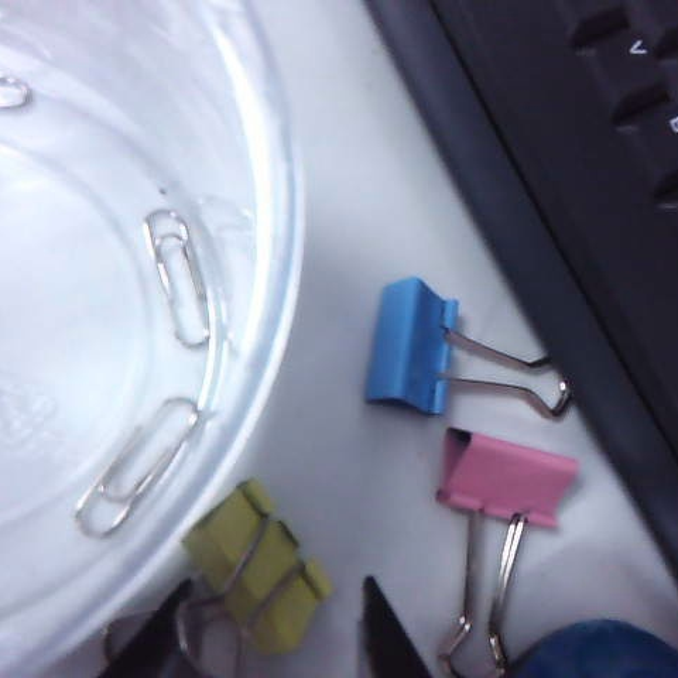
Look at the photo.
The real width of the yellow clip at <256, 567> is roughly 0.017m.
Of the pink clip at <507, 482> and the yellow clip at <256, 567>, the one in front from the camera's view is the yellow clip.
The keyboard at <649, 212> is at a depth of 0.138m.
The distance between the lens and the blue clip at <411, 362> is 0.128m.
